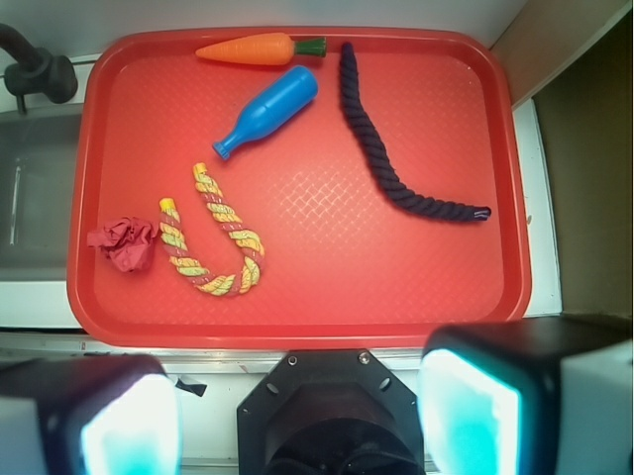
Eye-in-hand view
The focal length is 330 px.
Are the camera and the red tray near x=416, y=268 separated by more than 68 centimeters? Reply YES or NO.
NO

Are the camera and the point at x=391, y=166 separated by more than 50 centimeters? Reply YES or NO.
NO

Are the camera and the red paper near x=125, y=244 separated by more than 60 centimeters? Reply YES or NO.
NO

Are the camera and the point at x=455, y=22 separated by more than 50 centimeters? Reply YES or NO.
NO

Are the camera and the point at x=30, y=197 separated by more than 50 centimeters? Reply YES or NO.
NO

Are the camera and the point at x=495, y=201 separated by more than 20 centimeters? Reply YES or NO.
YES

